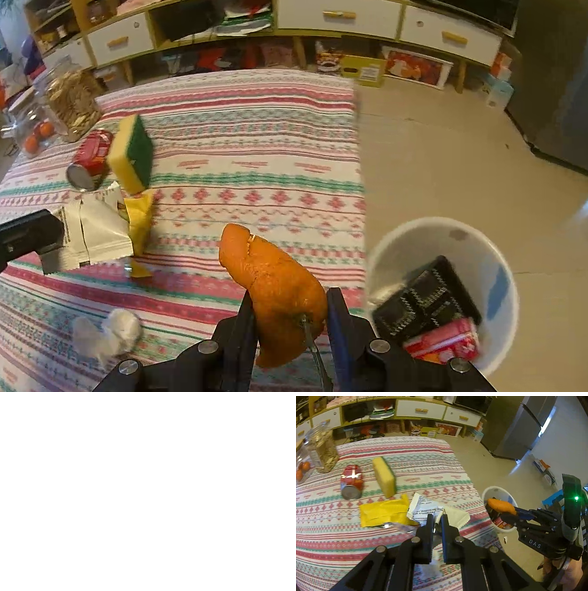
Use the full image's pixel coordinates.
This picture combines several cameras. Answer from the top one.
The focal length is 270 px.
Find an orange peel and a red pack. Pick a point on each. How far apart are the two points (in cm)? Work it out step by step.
Orange peel: pixel (275, 275), depth ≈ 10.8 cm
Red pack: pixel (445, 342), depth ≈ 23.2 cm
Difference across the image ≈ 19.5 cm
Depth difference = 23.2 - 10.8 = 12.4 cm
Total distance = sqrt(difference across the image^2 + depth difference^2) = sqrt(19.5^2 + 12.4^2) = 23.1 cm
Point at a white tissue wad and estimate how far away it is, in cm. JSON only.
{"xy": [111, 334], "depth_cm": 16.9}
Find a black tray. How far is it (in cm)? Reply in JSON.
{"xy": [424, 305], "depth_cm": 29.6}
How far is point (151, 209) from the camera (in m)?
0.253
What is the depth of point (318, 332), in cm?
10.9
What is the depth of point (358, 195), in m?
0.279
